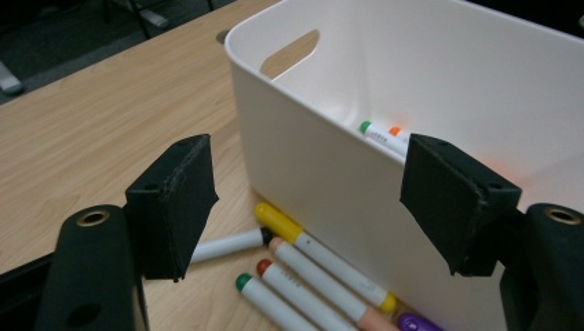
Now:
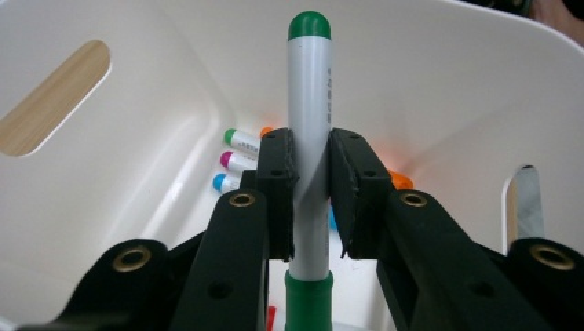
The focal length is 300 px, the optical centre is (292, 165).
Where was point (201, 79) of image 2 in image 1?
[359, 77]
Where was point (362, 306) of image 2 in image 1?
hidden
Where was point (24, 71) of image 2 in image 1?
[289, 31]
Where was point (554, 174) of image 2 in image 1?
out of view
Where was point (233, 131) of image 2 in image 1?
[369, 123]
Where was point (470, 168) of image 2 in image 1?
[581, 184]
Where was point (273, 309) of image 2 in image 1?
hidden
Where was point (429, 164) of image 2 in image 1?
[535, 183]
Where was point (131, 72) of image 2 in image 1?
[323, 56]
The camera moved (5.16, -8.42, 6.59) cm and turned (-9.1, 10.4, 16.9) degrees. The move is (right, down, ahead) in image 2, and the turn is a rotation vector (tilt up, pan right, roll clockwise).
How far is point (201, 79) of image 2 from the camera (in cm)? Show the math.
Same point in image 1: (359, 77)
Lens distortion: small
Corrected for the turn = (359, 77) rotated by (9.1, -10.4, -16.9) degrees = (270, 16)
Shift in x = 270 - 201 = 69 px
Pixels from centre = 270 - 292 = -22 px
Depth = (focal length × move right - pixels from centre × move ahead) / shift = (300 × 5.16 - (-22) × 6.59) / 69 = (1548 - (-144.98)) / 69 = 1692.98 / 69 = 24.5 cm
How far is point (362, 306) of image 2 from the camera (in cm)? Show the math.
Same point in image 1: hidden, so can't triangulate
Estimated depth ≈ 21.1 cm
